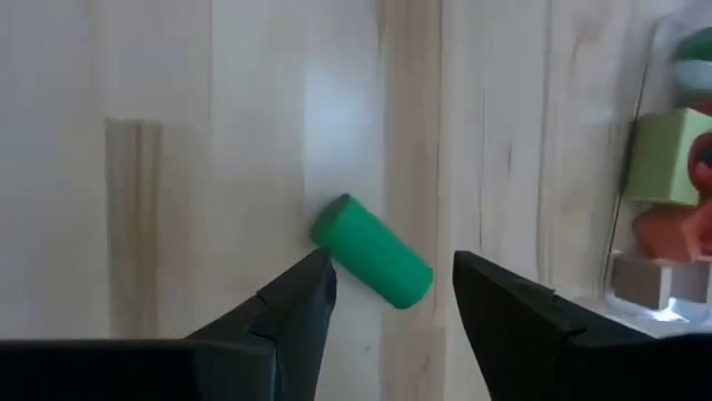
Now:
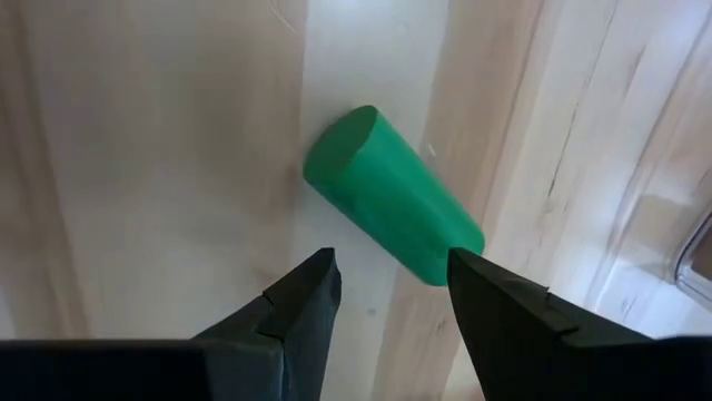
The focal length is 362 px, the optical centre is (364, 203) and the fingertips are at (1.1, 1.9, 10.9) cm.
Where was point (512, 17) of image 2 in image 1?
[423, 141]
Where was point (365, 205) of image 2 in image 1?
[354, 257]
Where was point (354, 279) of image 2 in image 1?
[351, 318]
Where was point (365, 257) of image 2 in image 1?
[358, 300]
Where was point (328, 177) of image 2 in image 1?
[327, 236]
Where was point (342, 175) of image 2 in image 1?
[335, 234]
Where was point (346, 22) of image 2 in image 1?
[326, 151]
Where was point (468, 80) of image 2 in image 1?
[404, 176]
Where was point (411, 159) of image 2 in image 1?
[375, 221]
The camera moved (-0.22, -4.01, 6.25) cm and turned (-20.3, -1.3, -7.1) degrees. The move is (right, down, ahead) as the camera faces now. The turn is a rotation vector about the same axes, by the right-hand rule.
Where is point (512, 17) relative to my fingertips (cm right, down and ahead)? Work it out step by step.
Same point in image 1: (423, 141)
Lens distortion: small
Corrected for the turn = (423, 141) rotated by (20.3, 1.3, 7.1) degrees = (457, 4)
Parallax in x = 457 - 512 = -55 px
Pixels from centre = 457 - 364 = 93 px
Depth = (focal length × move right - pixels from centre × move ahead) / parallax = (362 × (-0.22) - 93 × 6.25) / (-55) = (-79.64 - 581.25) / (-55) = -660.89 / (-55) = 12.0 cm
Right of the camera ≈ 5.0 cm
Down from the camera ≈ -6.3 cm
From the fingertips = (right, down, depth) - fingertips = (5.0, -6.3, 12.0) - (1.1, 1.9, 10.9) = (3.9, -8.2, 1.1) cm
Between the fingers? no
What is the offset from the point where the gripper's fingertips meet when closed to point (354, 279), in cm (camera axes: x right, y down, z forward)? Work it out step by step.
Same point in image 1: (351, 318)
Lens distortion: small
Corrected for the turn = (351, 318) rotated by (20.3, 1.3, 7.1) degrees = (354, 185)
Parallax in y = 185 - 279 = -94 px
Pixels from centre = 185 - 203 = -18 px
Depth = (focal length × move down - pixels from centre × move ahead) / parallax = (362 × (-4.01) - (-18) × 6.25) / (-94) = (-1451.62 - (-112.5)) / (-94) = -1339.12 / (-94) = 14.2 cm
Right of the camera = (x - centre x) × depth / focal length = (354 - 364) × 14.2 / 362 = -0.4 cm
Down from the camera = (y - centre y) × depth / focal length = (279 - 203) × 14.2 / 362 = 3.0 cm
From the fingertips = (right, down, depth) - fingertips = (-0.4, 3.0, 14.2) - (1.1, 1.9, 10.9) = (-1.5, 1.1, 3.3) cm
Between the fingers? no
